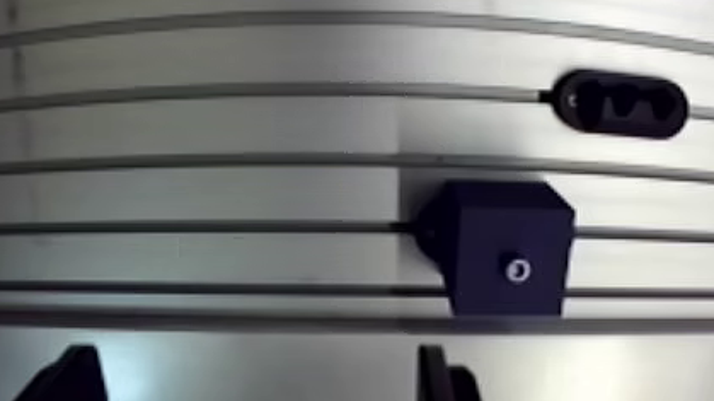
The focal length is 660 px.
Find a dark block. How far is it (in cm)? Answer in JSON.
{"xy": [493, 226], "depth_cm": 39.9}
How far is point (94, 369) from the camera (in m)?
0.164
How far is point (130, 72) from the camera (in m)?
0.421
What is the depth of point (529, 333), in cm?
50.2
